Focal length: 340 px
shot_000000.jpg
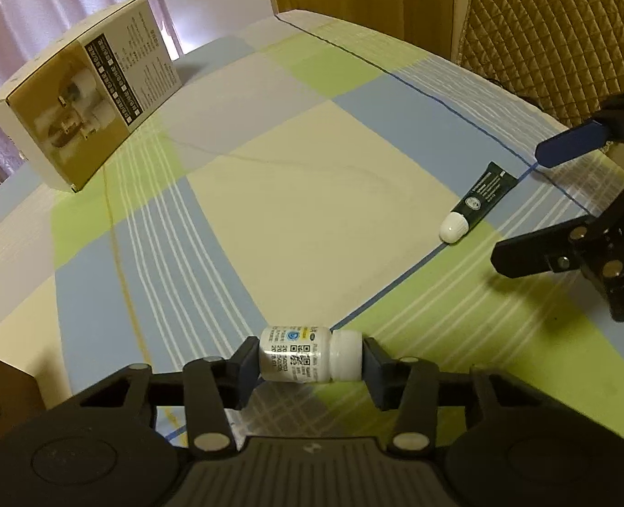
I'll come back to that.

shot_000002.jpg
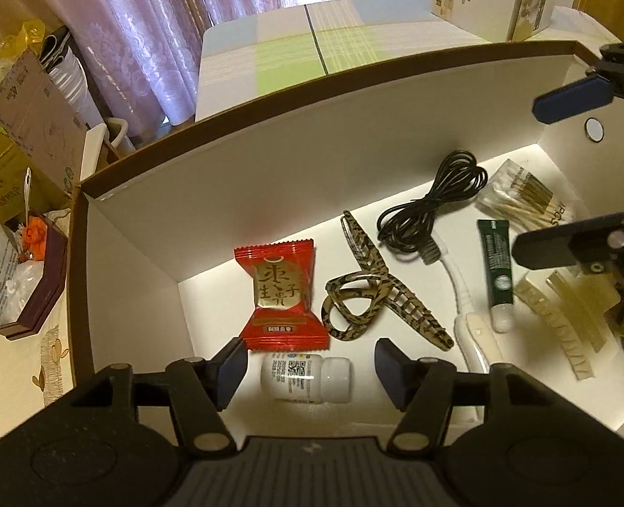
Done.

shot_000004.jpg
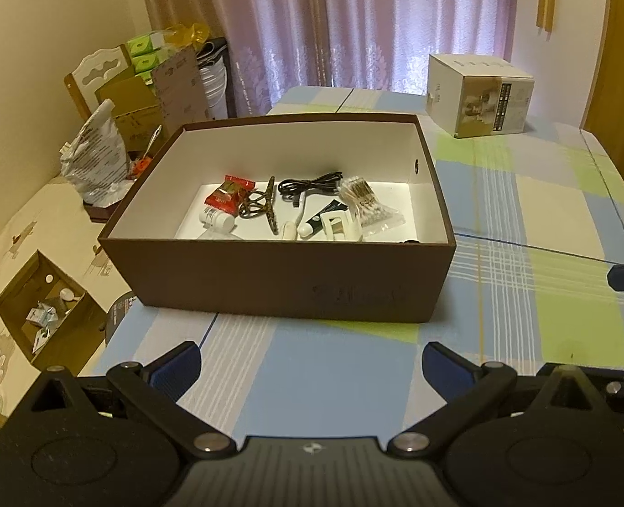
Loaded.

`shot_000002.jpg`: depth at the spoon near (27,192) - 23.6 inches
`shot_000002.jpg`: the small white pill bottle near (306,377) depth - 6.9 inches
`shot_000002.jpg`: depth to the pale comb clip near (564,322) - 6.6 inches
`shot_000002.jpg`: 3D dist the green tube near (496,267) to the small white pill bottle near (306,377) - 5.5 inches
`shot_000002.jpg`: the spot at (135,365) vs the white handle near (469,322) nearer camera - the spot at (135,365)
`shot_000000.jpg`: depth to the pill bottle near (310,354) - 5.5 inches
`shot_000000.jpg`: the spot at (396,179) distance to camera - 9.0 inches
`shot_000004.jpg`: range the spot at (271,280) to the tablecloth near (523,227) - 14.5 inches
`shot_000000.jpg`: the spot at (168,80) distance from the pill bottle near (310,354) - 14.1 inches
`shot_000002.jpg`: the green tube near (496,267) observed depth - 8.0 inches
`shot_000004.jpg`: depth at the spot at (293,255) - 11.3 inches
